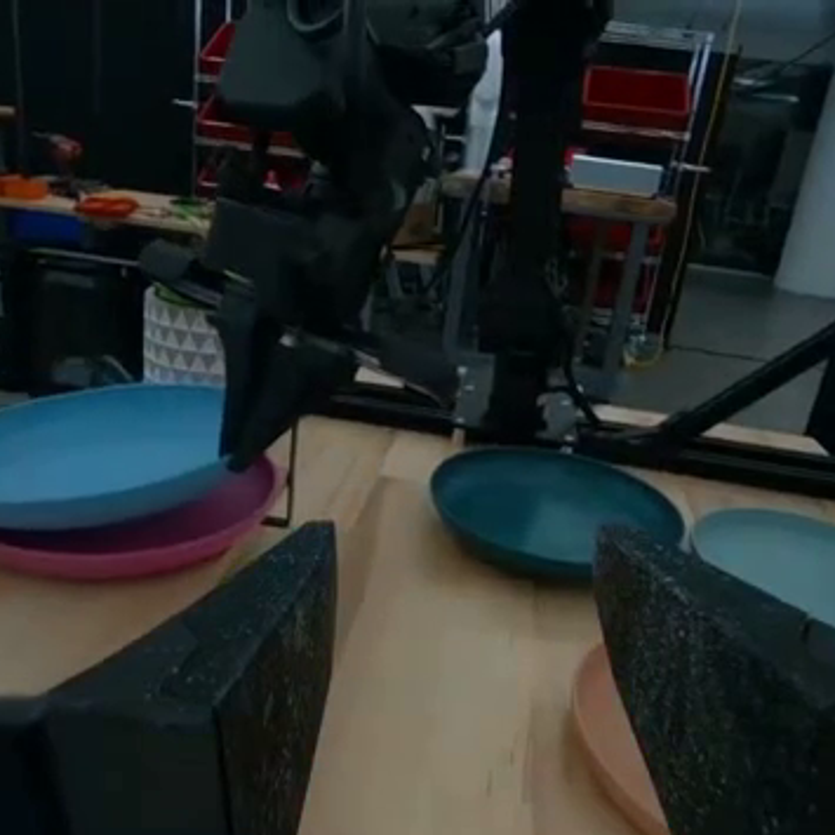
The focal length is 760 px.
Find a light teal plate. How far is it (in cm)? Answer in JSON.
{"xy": [819, 565], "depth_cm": 59.6}
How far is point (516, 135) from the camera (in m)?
0.640
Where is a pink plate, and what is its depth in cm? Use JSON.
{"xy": [177, 539], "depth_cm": 43.6}
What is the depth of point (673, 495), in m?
0.700
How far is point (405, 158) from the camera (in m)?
0.394
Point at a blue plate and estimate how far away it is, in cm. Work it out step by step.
Location: (528, 502)
Edge pixels: (433, 500), (683, 531)
Span in the image = sqrt((683 - 433)^2 + (531 - 500)^2) = 252 px
True span ≈ 19.3 cm
Distance from the camera = focal length * true span / span in the image = 760 * 19.3 / 252 = 58.2 cm
